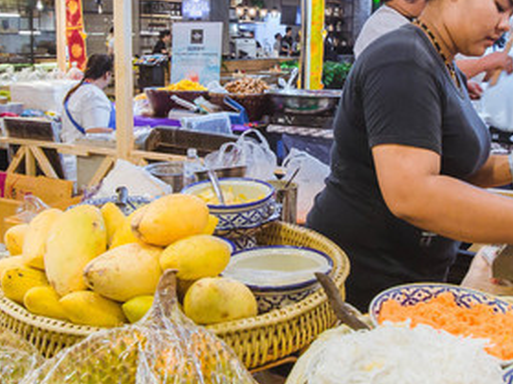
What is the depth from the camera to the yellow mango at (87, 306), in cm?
102.4
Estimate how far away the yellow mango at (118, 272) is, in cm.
102.1
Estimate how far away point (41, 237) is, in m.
1.219
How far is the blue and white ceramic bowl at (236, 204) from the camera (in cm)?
150.6
